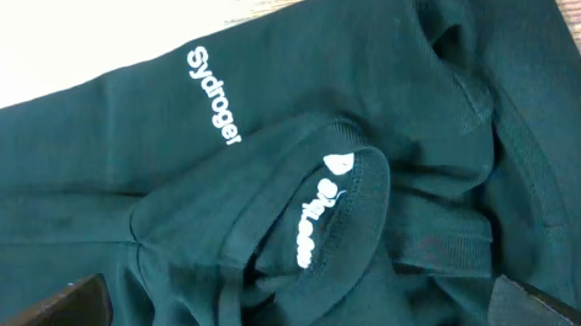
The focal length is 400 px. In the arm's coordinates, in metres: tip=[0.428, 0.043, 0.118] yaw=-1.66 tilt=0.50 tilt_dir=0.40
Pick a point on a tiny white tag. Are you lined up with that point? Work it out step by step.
Tiny white tag: pixel (339, 163)
Where the gripper would land: (367, 214)
Offset right in the image ≈ -0.008 m
Offset up in the image ≈ 0.029 m
Image right, in the arm's axes = (cos(yaw), sin(yaw)) = (cos(-1.66), sin(-1.66)) = (-0.089, -0.996)
Image up, in the arm's axes = (-sin(yaw), cos(yaw)) = (0.996, -0.089)
Move = offset right × image right + offset up × image up = -0.008 × (-0.089, -0.996) + 0.029 × (0.996, -0.089) = (0.030, 0.005) m
Target = tip + move = (0.428, 0.043) + (0.030, 0.005) = (0.458, 0.048) m
Length of the move = √(0.030² + 0.005²) = 0.030 m
Lined up (within 0.02 m)? 0.030 ≥ 0.02, so no
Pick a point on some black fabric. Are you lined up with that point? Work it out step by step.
Black fabric: pixel (136, 180)
Where the gripper would land: (367, 214)
Offset right in the image ≈ -0.140 m
Offset up in the image ≈ 0.016 m
Image right, in the arm's axes = (cos(yaw), sin(yaw)) = (cos(-1.66), sin(-1.66)) = (-0.089, -0.996)
Image up, in the arm's axes = (-sin(yaw), cos(yaw)) = (0.996, -0.089)
Move = offset right × image right + offset up × image up = -0.140 × (-0.089, -0.996) + 0.016 × (0.996, -0.089) = (0.028, 0.138) m
Target = tip + move = (0.428, 0.043) + (0.028, 0.138) = (0.456, 0.181) m
Length of the move = √(0.028² + 0.138²) = 0.141 m
Lined up (within 0.02 m)? 0.141 ≥ 0.02, so no
